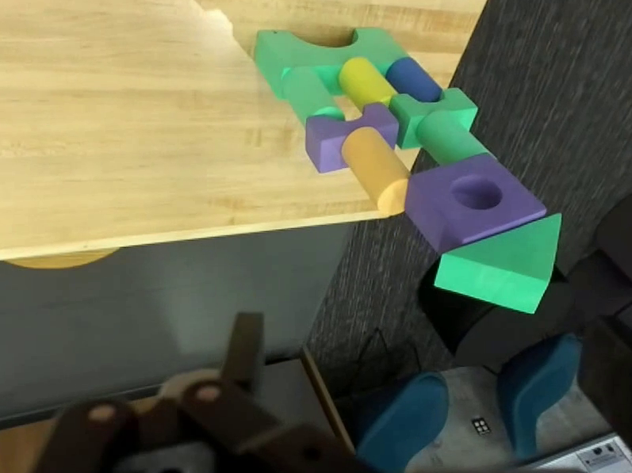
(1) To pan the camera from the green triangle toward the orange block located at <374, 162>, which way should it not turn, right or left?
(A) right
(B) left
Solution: (A) right
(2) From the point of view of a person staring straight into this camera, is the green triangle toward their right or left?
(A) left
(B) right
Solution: (A) left
